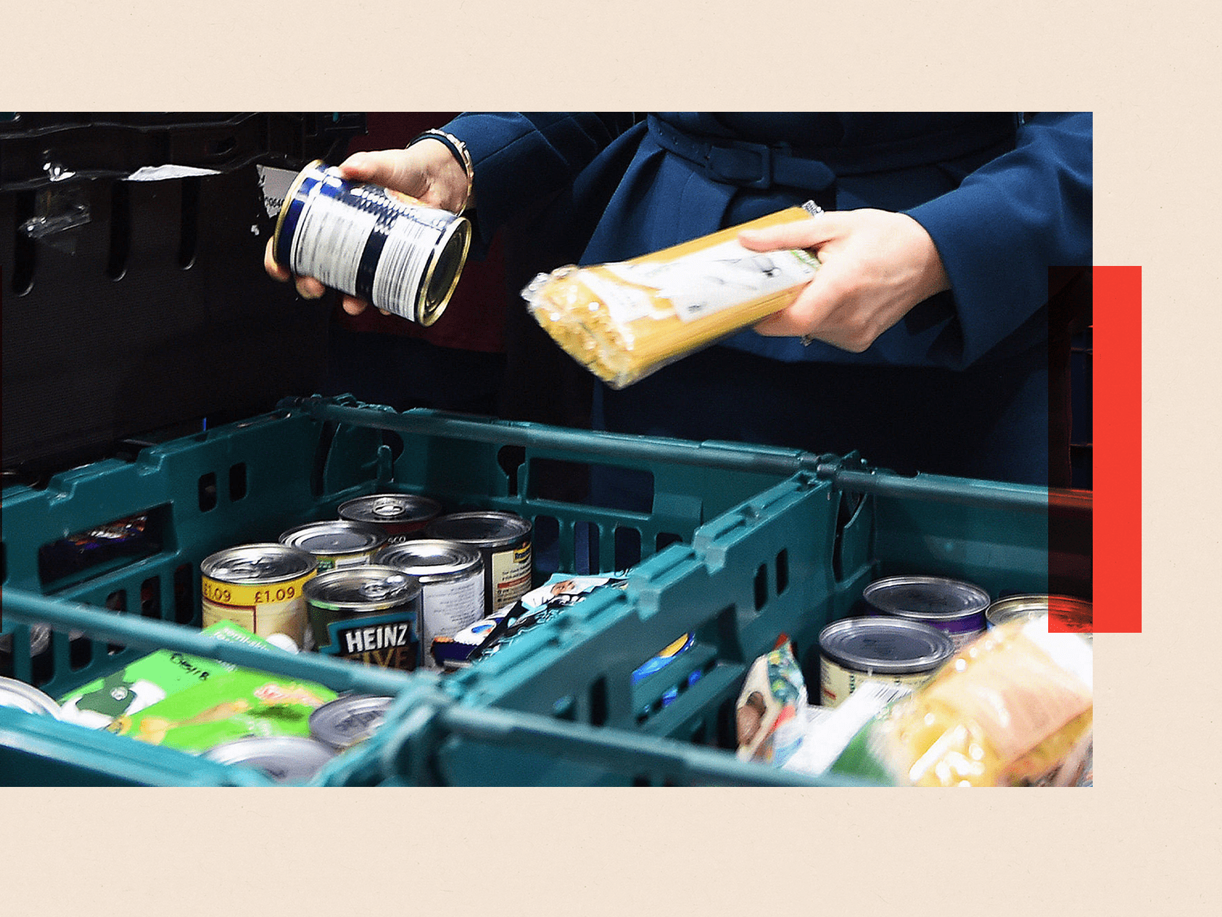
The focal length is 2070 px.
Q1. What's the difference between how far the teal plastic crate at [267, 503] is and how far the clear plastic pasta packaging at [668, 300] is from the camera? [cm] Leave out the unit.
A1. 31

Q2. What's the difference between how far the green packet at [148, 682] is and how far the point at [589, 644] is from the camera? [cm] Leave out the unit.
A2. 18

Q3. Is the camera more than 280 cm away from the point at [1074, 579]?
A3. no

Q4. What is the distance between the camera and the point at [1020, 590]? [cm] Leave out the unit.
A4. 135

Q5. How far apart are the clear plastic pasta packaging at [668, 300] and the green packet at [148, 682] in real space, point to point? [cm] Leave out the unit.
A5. 39

